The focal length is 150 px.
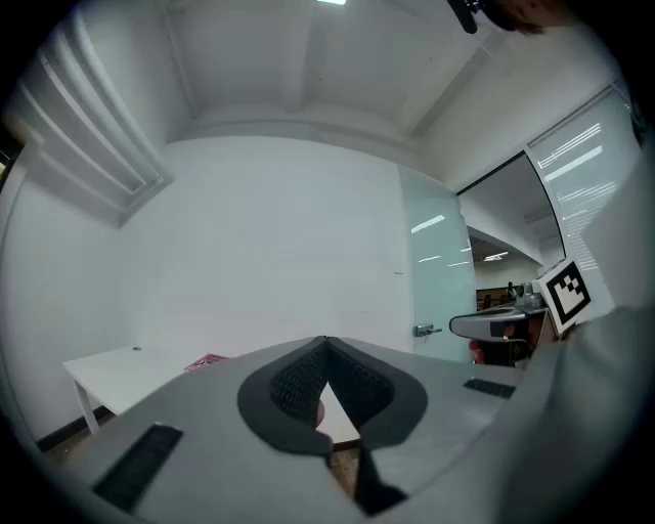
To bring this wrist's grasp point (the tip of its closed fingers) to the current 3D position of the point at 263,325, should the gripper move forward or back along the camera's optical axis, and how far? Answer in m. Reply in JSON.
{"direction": "forward", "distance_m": 0.730}

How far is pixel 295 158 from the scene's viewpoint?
1.11 meters

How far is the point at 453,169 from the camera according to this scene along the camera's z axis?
1.48 metres

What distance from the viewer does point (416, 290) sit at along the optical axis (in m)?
1.12

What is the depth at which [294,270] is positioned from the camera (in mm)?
945

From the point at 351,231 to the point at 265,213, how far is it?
609 mm

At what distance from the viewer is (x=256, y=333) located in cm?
82.2

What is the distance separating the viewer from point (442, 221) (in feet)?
4.45

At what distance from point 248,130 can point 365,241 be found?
1648 millimetres

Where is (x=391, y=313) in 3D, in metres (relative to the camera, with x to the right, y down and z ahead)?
(0.458, 0.373, 1.033)

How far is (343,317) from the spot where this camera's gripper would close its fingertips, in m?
0.90

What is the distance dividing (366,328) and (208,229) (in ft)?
4.09

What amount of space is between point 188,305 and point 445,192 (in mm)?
2623

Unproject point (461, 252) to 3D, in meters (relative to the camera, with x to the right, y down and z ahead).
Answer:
(1.418, -0.103, 1.344)

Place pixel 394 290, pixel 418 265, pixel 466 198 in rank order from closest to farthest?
1. pixel 394 290
2. pixel 418 265
3. pixel 466 198

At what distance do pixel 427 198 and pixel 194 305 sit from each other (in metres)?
2.16

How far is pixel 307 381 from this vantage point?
7.9 cm

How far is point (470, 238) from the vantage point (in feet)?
4.62

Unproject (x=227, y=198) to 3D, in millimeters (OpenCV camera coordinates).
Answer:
(-702, -450, 931)

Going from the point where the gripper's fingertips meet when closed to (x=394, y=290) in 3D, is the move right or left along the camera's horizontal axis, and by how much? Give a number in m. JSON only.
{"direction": "right", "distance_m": 0.483}

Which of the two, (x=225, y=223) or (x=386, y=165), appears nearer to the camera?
(x=225, y=223)

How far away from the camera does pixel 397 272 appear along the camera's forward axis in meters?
1.11

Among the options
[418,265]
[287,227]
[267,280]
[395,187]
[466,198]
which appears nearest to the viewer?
[267,280]

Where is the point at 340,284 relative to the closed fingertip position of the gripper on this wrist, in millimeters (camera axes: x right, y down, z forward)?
(74, 90, 883)

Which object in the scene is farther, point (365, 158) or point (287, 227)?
point (365, 158)

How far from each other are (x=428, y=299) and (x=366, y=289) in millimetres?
586
